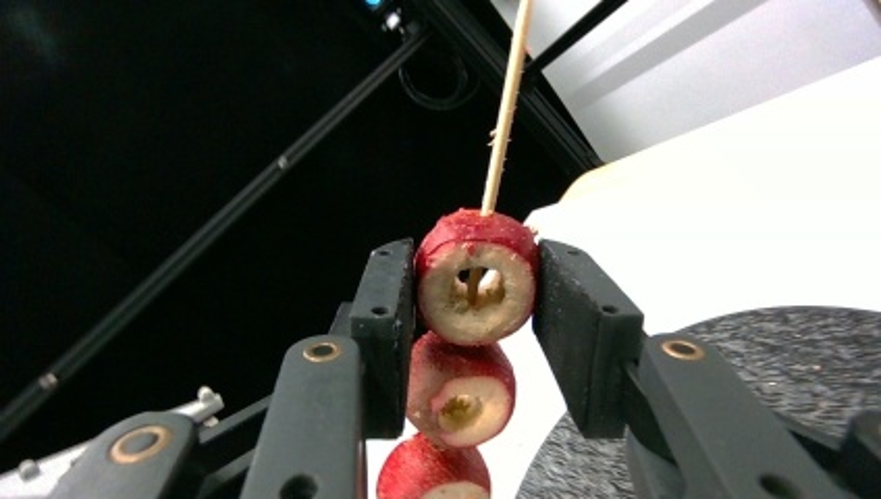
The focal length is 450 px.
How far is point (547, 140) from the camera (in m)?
1.482
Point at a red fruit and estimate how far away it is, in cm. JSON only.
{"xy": [429, 473], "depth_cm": 11.4}
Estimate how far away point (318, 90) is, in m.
1.327
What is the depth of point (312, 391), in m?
0.059
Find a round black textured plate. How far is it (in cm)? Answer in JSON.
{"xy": [803, 350], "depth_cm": 18.6}
